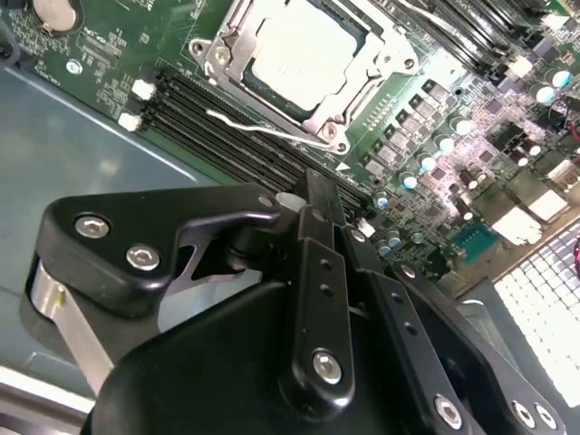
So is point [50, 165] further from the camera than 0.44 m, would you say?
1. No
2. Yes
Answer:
1
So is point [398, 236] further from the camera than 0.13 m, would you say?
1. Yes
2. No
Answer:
1
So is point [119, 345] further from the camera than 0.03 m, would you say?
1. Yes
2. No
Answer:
1
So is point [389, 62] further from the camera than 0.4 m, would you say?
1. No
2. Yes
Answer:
1
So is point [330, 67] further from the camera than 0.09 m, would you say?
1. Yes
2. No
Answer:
1
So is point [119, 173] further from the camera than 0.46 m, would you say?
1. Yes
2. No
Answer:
2
